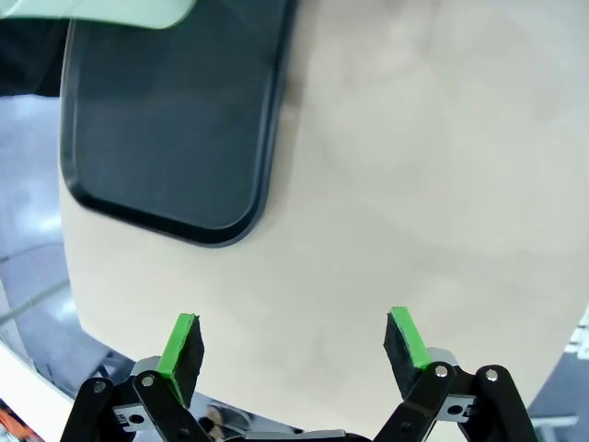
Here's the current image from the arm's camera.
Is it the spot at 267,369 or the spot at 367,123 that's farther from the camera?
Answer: The spot at 267,369 is further.
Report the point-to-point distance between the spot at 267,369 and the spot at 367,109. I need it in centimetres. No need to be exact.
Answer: My estimate is 27 cm.
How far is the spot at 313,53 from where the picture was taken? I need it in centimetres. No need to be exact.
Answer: Approximately 23 cm.
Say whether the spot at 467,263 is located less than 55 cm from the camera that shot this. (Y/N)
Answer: Y
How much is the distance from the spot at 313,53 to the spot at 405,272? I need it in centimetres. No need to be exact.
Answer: My estimate is 19 cm.
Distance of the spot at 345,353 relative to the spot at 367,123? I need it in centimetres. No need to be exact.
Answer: They're about 20 cm apart.
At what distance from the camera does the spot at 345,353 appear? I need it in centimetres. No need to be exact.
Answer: Depth: 30 cm.
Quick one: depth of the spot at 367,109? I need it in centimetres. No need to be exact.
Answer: Close to 23 cm.
